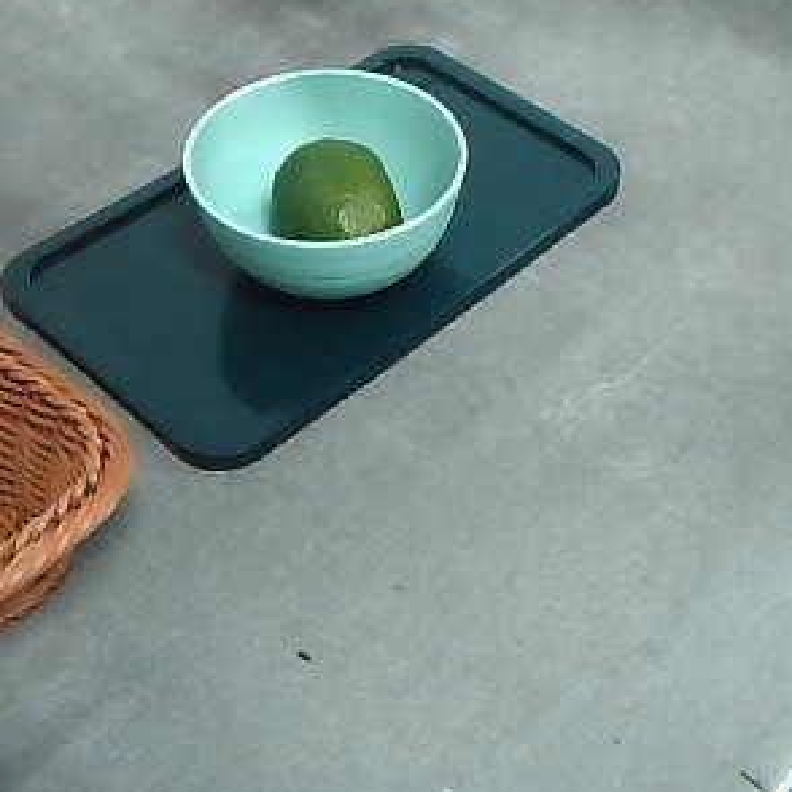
From the dark tray located at 224,362, how far is the teal bowl located at 243,138?
1) 0.106 m
2) 0.070 m
3) 0.243 m
4) 0.161 m
1)
Teleop here, how wide is the teal bowl located at 243,138 so I can set the jaws?
1) 0.116 m
2) 0.313 m
3) 0.190 m
4) 0.514 m
1)
How far is the dark tray located at 224,362 from where the picture was taken?
1) 0.333 m
2) 0.518 m
2)
